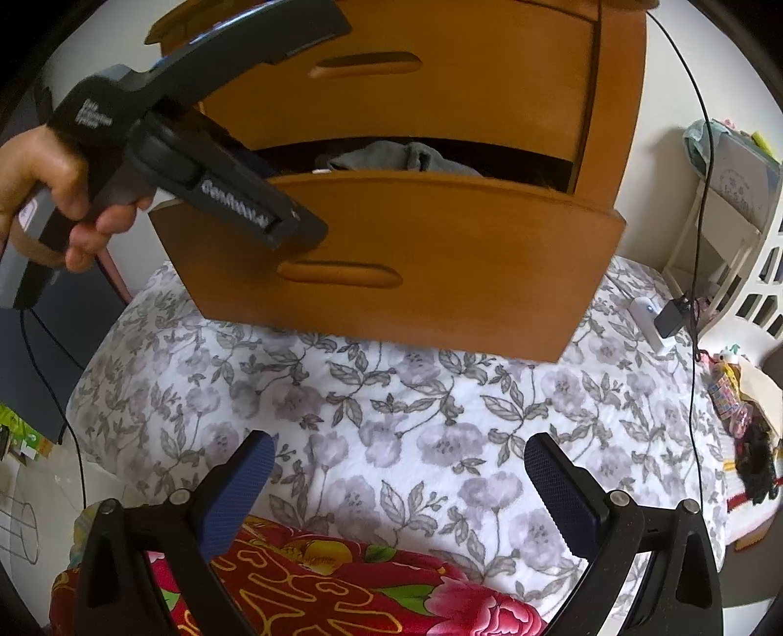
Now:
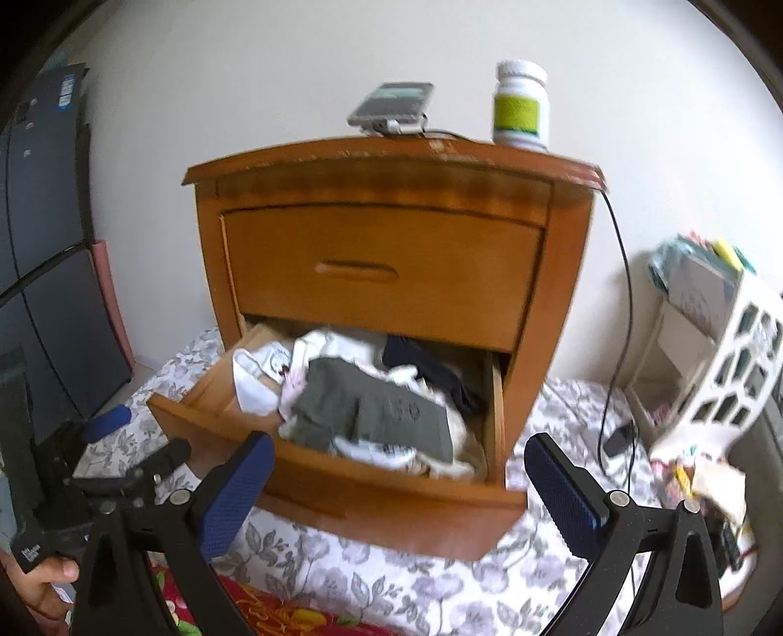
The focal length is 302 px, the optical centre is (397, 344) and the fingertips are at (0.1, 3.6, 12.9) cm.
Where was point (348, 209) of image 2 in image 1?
[351, 1]
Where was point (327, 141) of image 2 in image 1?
out of view
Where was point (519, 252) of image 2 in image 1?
[571, 40]
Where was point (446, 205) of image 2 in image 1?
out of view
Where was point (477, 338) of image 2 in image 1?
[529, 138]
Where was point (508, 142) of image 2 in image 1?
out of view
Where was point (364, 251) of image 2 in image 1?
[375, 41]
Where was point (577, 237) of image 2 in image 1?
[637, 38]
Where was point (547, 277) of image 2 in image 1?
[608, 74]
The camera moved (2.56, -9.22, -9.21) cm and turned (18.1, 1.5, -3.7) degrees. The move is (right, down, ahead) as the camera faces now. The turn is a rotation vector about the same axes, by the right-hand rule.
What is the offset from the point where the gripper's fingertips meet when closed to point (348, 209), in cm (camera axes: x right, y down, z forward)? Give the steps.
Match in image 1: (351, 1)
Lens distortion: too large to triangulate
Estimated depth ≈ 28.8 cm
Right of the camera ≈ -5.0 cm
Down from the camera ≈ -14.1 cm
From the fingertips = (right, down, depth) - fingertips = (-5.0, -14.1, 28.8) - (0.1, 3.6, 12.9) = (-5.1, -17.7, 15.9) cm
Between the fingers? no
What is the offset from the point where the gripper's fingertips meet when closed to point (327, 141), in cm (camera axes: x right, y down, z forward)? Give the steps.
Match in image 1: out of view, so can't triangulate
Estimated depth ≈ 22.9 cm
Right of the camera ≈ -6.5 cm
Down from the camera ≈ -19.0 cm
From the fingertips = (right, down, depth) - fingertips = (-6.5, -19.0, 22.9) - (0.1, 3.6, 12.9) = (-6.6, -22.6, 10.0) cm
Between the fingers? no
